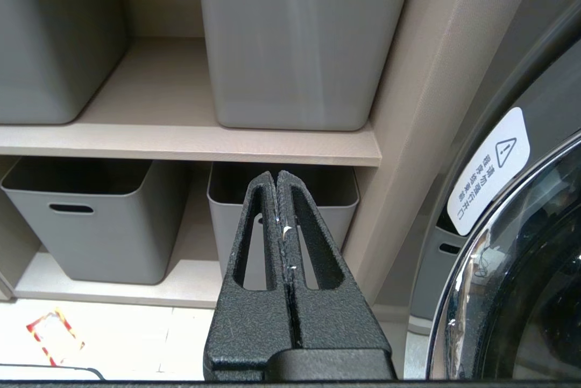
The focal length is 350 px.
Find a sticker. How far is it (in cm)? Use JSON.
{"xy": [497, 162], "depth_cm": 23.2}
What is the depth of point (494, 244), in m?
0.236
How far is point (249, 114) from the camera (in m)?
0.499
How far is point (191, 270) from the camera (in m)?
0.800
